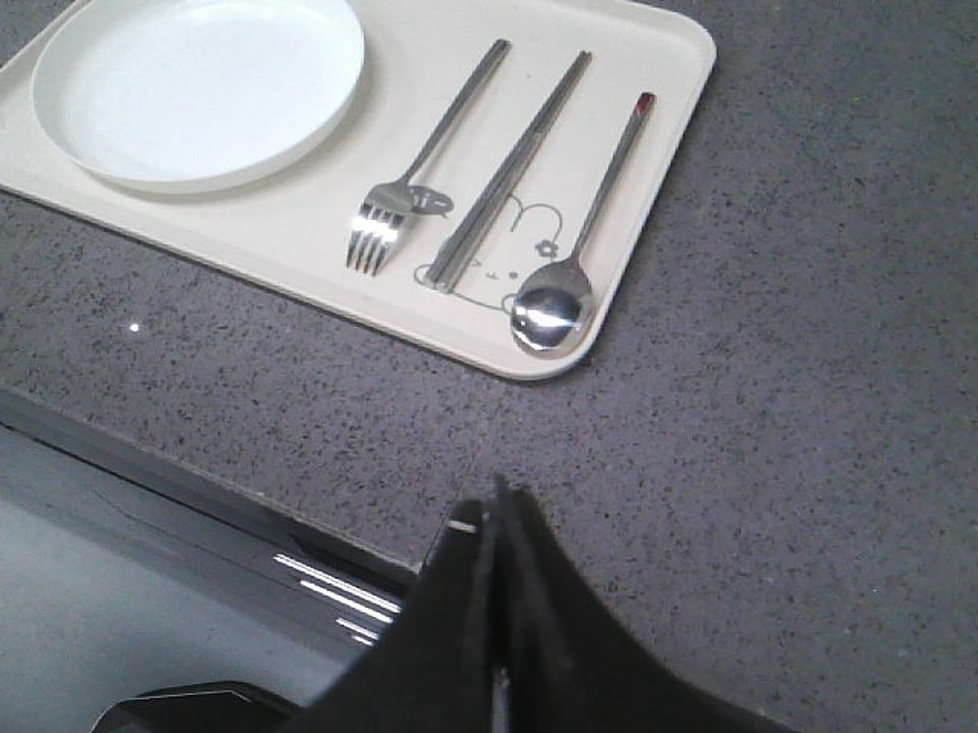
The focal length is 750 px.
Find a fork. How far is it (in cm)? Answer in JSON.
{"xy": [388, 205], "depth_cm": 38.7}
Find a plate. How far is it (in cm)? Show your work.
Pixel: (164, 95)
Edge pixels: (32, 96), (350, 96)
Size in the image = 350 − 32 = 318 px
Actual size ≈ 18.4 cm
Distance = focal length × actual size ÷ size in the image = 750 × 18.4 ÷ 318 = 43.4 cm
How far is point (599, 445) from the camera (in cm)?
32.8
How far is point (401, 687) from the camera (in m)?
0.067
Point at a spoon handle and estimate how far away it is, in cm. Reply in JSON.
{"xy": [647, 100], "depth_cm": 43.0}
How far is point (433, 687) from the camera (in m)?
0.067
